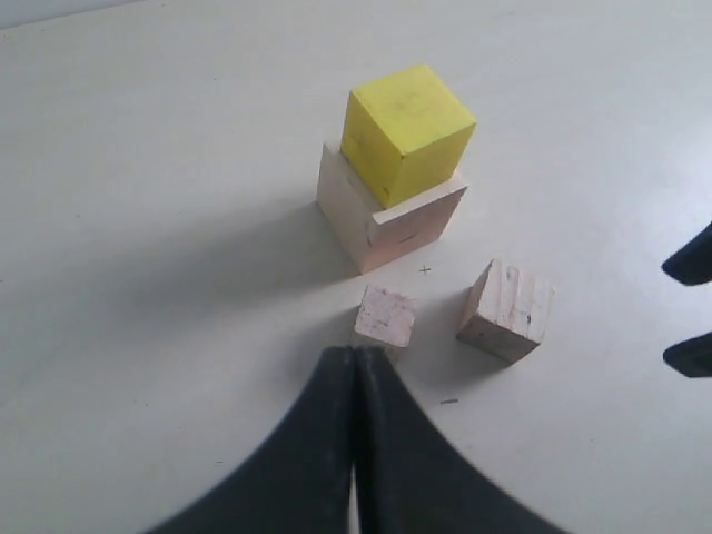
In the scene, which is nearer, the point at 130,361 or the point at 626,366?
the point at 130,361

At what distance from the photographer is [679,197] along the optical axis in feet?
1.723

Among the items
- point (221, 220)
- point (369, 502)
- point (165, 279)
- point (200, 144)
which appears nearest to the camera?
point (369, 502)

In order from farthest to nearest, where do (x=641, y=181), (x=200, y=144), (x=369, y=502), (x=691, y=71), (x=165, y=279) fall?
(x=691, y=71)
(x=641, y=181)
(x=200, y=144)
(x=165, y=279)
(x=369, y=502)

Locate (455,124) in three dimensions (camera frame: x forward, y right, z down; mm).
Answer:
(345, 64, -74)

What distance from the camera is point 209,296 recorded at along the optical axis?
416mm

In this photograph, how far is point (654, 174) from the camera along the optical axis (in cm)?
53.7

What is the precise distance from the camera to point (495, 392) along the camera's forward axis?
0.409 meters

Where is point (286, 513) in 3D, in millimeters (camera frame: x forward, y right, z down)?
(61, -7, 30)

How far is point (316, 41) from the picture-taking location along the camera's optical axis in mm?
566

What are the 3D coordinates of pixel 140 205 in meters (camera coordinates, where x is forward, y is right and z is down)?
(0.447, -0.173, -0.030)

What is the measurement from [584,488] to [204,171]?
1.246 feet

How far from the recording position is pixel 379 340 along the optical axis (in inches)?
14.77

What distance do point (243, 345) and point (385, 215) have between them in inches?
5.57

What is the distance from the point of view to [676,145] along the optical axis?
1.834ft

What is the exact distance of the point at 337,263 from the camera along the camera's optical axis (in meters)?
0.444

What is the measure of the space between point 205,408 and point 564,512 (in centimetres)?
25.4

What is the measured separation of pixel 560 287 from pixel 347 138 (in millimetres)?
223

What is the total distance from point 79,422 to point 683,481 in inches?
16.53

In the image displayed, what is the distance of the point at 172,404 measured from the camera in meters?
0.375

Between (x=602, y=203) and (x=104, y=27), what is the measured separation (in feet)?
1.653

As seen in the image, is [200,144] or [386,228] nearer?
[386,228]
